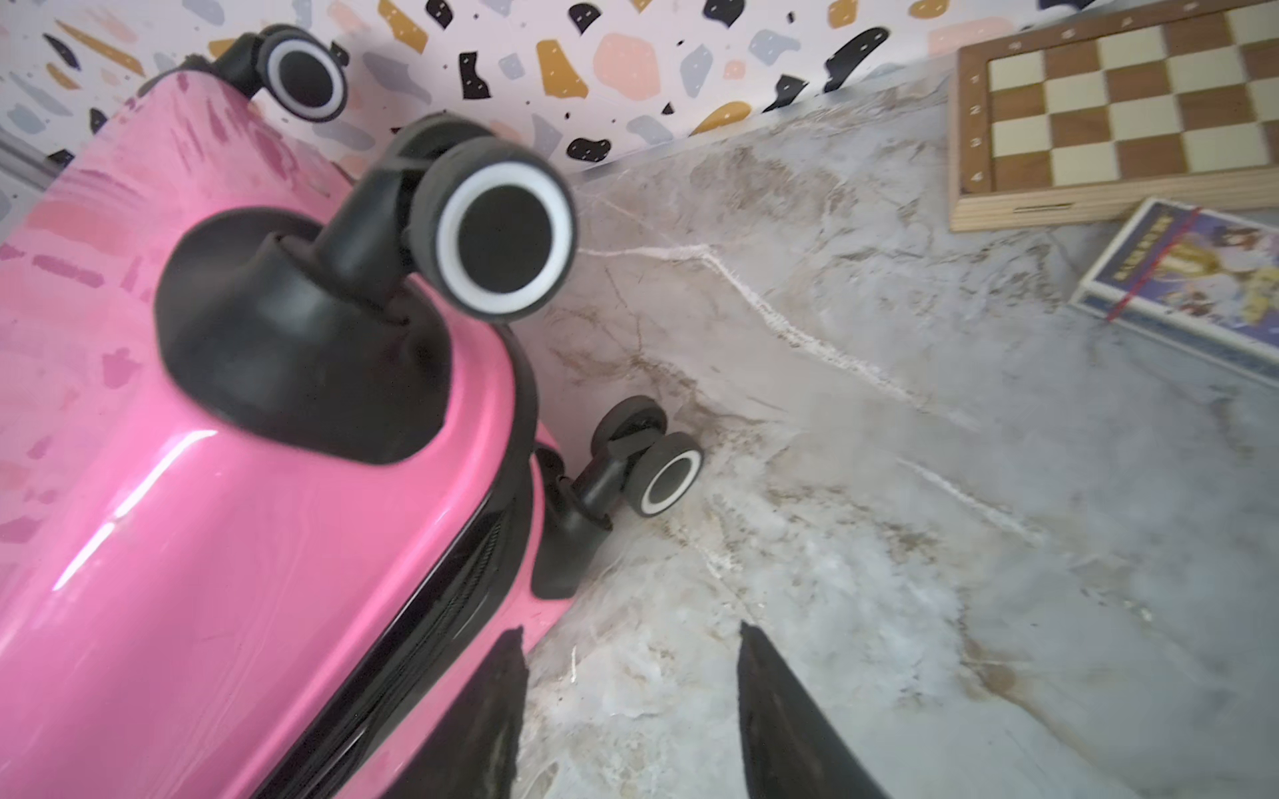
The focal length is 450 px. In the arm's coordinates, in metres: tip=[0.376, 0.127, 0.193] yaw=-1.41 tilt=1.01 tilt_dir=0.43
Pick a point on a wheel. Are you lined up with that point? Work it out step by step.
Wheel: at (668, 467)
Going straight down, the gripper lands at: (761, 655)
Offset right in the picture ≈ -0.033 m
Offset up in the picture ≈ 0.087 m
Picture right, in the arm's axes = (cos(yaw), sin(yaw)) = (cos(-1.41), sin(-1.41)) = (0.160, -0.987)
Picture up, in the arm's axes = (-sin(yaw), cos(yaw)) = (0.987, 0.160)
Move = offset right · picture right + offset up · picture up = -0.033 · (0.160, -0.987) + 0.087 · (0.987, 0.160) = (0.081, 0.046) m
Target = tip + move = (0.376, 0.127) + (0.081, 0.046) = (0.457, 0.173) m
Length of the move = √(0.081² + 0.046²) = 0.093 m
Lined up (within 0.02 m)? 0.093 ≥ 0.02, so no
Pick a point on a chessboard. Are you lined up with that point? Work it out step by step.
Chessboard: at (1116, 109)
Going straight down, the gripper lands at: (761, 655)
Offset right in the picture ≈ 0.228 m
Offset up in the picture ≈ 0.246 m
Picture right, in the arm's axes = (cos(yaw), sin(yaw)) = (cos(-1.41), sin(-1.41)) = (0.160, -0.987)
Picture up, in the arm's axes = (-sin(yaw), cos(yaw)) = (0.987, 0.160)
Move = offset right · picture right + offset up · picture up = 0.228 · (0.160, -0.987) + 0.246 · (0.987, 0.160) = (0.279, -0.186) m
Target = tip + move = (0.376, 0.127) + (0.279, -0.186) = (0.655, -0.059) m
Length of the move = √(0.279² + (-0.186)²) = 0.335 m
Lined up (within 0.02 m)? 0.335 ≥ 0.02, so no
